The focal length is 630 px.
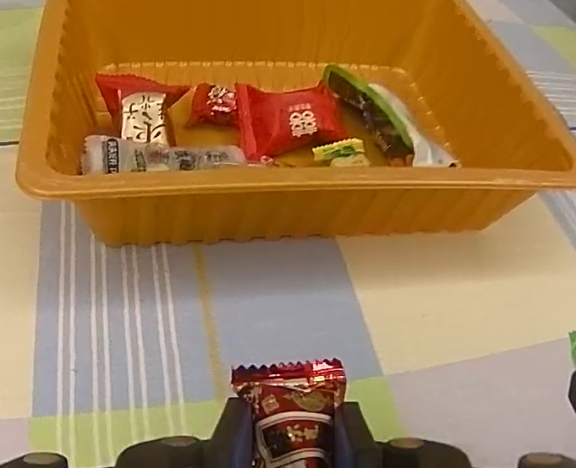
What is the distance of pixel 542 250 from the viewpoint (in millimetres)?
343

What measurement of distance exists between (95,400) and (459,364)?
16.1 cm

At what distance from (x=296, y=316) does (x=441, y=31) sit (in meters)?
0.241

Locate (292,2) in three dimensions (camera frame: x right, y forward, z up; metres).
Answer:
(0.002, 0.399, 0.154)

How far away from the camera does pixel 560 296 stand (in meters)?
0.318

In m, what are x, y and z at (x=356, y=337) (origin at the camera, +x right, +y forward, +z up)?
(0.031, 0.280, -0.046)

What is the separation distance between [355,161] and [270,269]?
0.086m

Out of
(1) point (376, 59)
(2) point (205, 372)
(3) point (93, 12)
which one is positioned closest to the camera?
(2) point (205, 372)

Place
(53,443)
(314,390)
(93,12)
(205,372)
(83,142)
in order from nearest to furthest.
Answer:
(314,390), (53,443), (205,372), (83,142), (93,12)

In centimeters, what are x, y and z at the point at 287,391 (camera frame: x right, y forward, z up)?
(0.0, 15.4, -3.9)

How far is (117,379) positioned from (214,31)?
0.810 feet

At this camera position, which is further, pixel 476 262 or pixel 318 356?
pixel 476 262

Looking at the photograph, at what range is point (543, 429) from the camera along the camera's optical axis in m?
0.257

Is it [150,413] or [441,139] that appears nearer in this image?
[150,413]

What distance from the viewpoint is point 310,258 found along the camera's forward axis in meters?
0.309

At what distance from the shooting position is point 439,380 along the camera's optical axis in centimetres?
26.9

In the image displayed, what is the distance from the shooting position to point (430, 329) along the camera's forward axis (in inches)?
11.37

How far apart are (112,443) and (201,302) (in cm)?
7.9

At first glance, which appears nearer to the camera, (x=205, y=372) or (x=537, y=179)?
(x=205, y=372)

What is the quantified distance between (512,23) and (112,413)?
1.725 feet

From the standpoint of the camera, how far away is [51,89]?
26.8 cm

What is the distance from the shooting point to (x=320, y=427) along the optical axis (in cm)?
14.3

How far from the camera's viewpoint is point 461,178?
0.889 ft
